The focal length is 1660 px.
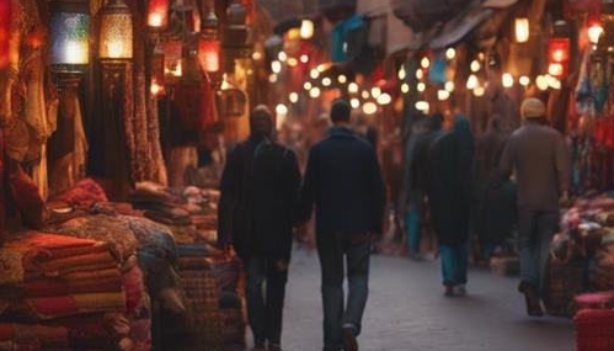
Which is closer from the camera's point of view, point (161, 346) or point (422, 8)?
point (161, 346)

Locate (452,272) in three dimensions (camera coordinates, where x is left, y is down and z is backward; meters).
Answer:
(-1.62, 1.08, -18.45)

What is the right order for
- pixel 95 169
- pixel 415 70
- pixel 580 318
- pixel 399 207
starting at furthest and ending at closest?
pixel 415 70 > pixel 399 207 > pixel 95 169 > pixel 580 318

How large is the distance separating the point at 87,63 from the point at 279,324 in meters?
4.64

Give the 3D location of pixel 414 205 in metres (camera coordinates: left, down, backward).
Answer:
(-1.53, 0.42, -23.67)

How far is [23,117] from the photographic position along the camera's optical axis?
30.5 feet

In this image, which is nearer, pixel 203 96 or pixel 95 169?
pixel 95 169

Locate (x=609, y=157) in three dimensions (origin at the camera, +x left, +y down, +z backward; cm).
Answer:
(-332, -20, -1808)

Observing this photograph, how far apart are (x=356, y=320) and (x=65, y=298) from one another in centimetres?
494

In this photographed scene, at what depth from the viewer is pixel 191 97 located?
16613 mm

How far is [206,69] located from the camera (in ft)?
54.0

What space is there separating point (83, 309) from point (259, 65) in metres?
23.2

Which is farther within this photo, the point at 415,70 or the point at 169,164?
the point at 415,70

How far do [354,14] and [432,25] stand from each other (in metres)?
8.40

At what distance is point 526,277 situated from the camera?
632 inches

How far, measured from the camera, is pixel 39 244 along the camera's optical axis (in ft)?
28.4

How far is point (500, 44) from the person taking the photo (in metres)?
25.9

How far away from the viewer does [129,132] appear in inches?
502

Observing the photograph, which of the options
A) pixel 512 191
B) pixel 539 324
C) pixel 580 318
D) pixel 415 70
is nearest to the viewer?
pixel 580 318

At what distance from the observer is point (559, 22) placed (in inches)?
738

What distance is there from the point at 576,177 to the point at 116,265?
1147 cm

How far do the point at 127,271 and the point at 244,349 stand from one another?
148 inches

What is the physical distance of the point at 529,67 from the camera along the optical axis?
78.6 ft
